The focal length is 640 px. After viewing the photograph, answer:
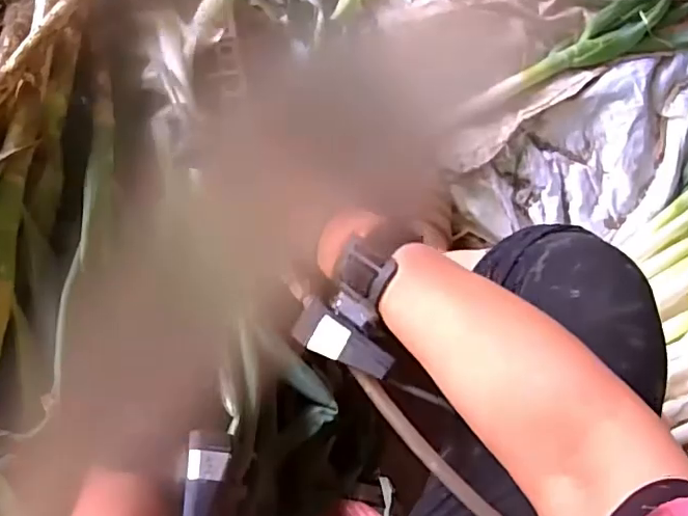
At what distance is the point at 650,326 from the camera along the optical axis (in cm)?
40.7

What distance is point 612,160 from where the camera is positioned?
0.998 meters

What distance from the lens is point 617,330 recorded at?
380 millimetres

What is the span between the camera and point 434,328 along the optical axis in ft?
1.196

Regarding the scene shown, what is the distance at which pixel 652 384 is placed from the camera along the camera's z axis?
1.278ft

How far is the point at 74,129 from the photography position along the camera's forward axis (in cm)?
58.3
